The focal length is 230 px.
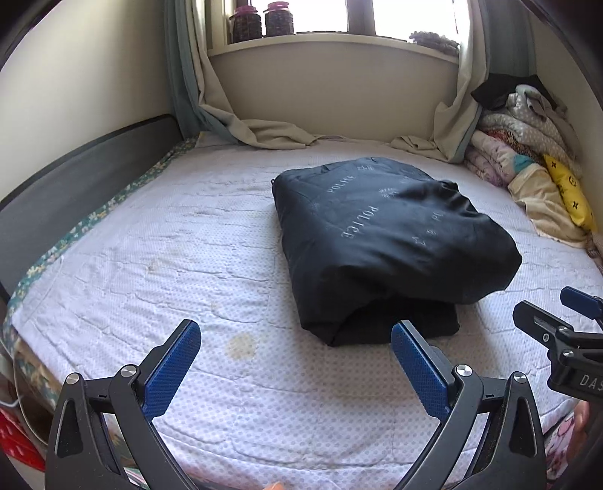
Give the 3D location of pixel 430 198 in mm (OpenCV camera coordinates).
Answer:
(170, -72, 248)

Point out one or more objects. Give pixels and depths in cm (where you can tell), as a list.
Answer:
- yellow pillow (568,188)
- dark headboard (75,173)
- dark navy padded jacket (388,241): 20.0 cm
- white bed (169,271): 36.1 cm

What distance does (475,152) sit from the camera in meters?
0.677

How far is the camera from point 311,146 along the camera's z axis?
0.875 metres

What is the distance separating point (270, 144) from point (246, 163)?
0.513 ft

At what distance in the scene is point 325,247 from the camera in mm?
216

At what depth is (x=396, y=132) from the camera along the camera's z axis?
35.93 inches

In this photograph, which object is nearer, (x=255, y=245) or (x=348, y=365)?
(x=348, y=365)

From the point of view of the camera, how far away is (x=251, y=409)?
0.190 metres

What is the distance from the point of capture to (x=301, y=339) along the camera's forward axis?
0.253 m

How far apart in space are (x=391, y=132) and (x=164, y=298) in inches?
43.54

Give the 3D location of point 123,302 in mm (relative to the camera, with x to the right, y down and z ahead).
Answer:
(-285, 78, 304)

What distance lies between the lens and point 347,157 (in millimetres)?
757

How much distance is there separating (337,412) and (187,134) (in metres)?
1.286

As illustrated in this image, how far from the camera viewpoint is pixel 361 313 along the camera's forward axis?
24.0 cm

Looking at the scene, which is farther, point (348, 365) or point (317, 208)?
point (317, 208)

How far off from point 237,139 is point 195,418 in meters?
0.959

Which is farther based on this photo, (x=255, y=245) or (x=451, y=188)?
(x=255, y=245)
